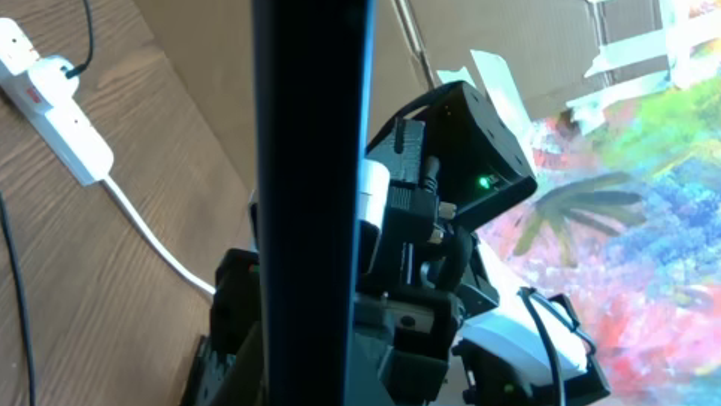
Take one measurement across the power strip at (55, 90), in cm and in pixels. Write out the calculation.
Physical span ≈ 6.5 cm
Edges: (26, 115), (72, 77)
Span in the image = sqrt((72 - 26)^2 + (115 - 77)^2) = 60 px
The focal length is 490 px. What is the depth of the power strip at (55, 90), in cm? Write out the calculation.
Distance = focal length * physical span / span in the image = 490 * 6.5 / 60 = 53.1 cm
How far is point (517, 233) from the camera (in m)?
1.092
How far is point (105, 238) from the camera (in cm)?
59.5
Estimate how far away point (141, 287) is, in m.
0.622
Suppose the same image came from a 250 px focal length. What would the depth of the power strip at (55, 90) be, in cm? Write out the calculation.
Distance = focal length * physical span / span in the image = 250 * 6.5 / 60 = 27.1 cm
